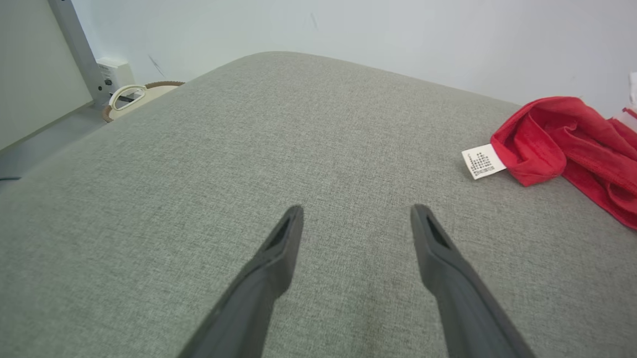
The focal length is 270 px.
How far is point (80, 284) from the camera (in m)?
0.138
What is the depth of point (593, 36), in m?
0.457
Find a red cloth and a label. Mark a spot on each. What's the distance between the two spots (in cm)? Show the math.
Red cloth: pixel (556, 140), depth: about 22.5 cm
Label: pixel (483, 160), depth: about 21.5 cm
Difference across the image: about 7.3 cm
Depth difference = 22.5 - 21.5 = 1.0 cm
Total distance = sqrt(difference across the image^2 + depth difference^2) = sqrt(7.3^2 + 1.0^2) = 7.4 cm
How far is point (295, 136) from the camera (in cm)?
23.1
